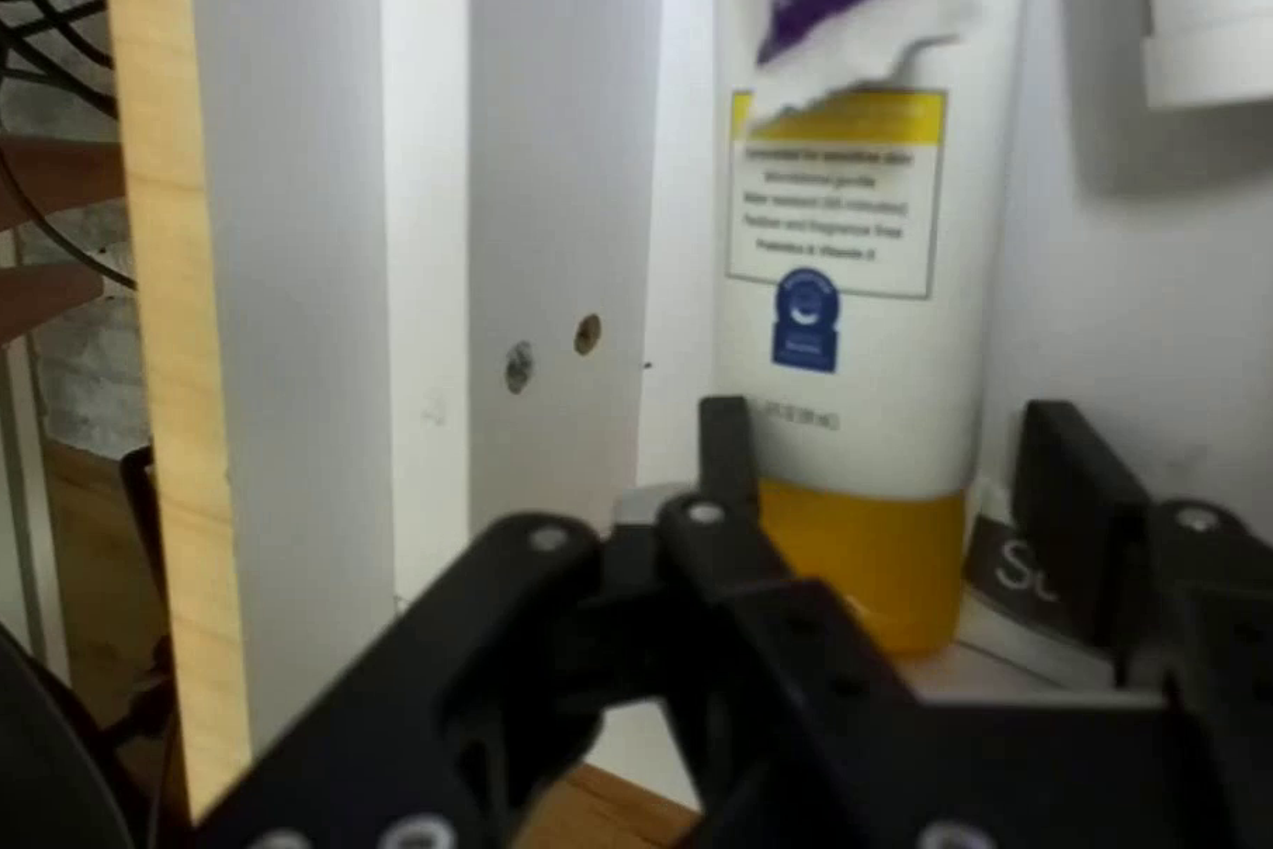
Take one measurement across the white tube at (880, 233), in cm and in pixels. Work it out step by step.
Real size ≈ 4.3 cm
Edges: (719, 216), (997, 247)
Apparent size = √((997 - 719)² + (247 - 216)²) = 280 px
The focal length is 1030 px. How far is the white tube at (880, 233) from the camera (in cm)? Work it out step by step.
Depth = focal length × real size / apparent size = 1030 × 4.3 / 280 = 15.8 cm
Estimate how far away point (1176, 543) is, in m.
0.12
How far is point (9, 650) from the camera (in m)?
0.96
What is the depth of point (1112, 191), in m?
0.16
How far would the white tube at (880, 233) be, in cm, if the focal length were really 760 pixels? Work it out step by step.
Depth = focal length × real size / apparent size = 760 × 4.3 / 280 = 11.7 cm
